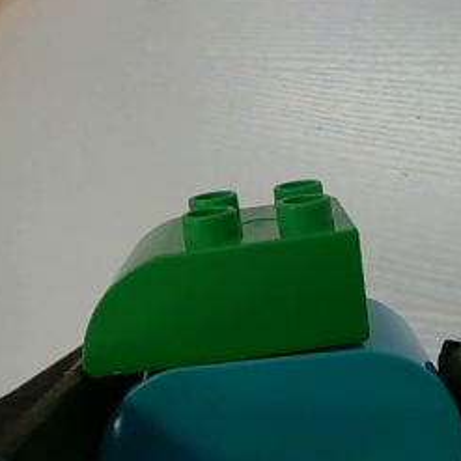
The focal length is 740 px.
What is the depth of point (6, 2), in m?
0.457
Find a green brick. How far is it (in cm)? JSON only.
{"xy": [224, 282], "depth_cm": 11.9}
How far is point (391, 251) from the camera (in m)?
0.323
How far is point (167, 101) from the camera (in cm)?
39.0
